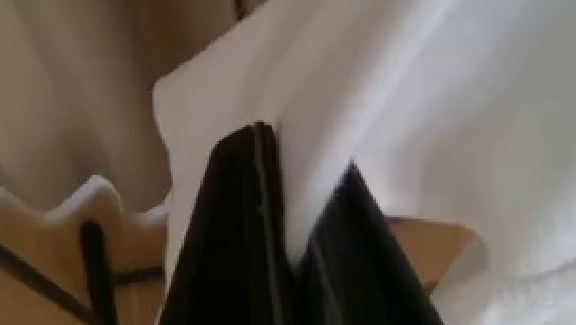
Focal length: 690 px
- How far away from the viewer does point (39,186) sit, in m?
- 1.20 m
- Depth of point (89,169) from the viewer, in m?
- 1.26 m
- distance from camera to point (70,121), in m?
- 1.06 m
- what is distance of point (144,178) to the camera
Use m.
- 1.20 m
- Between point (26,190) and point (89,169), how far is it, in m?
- 0.12 m
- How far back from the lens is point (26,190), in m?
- 1.19 m
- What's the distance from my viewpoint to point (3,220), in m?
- 1.28 m
